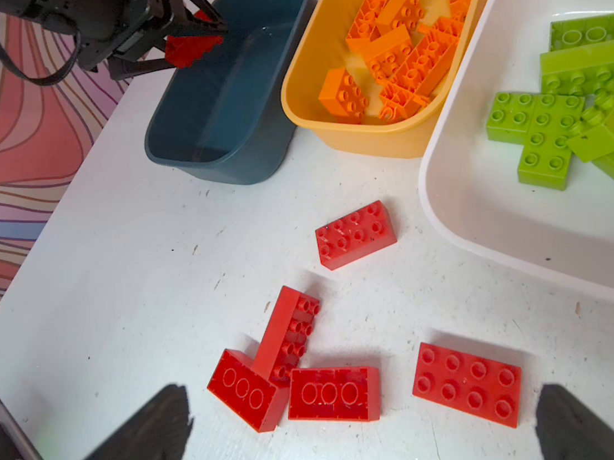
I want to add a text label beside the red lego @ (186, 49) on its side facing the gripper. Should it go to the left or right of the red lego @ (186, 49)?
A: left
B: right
B
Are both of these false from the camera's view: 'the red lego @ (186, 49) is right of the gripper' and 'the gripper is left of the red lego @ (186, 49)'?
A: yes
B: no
A
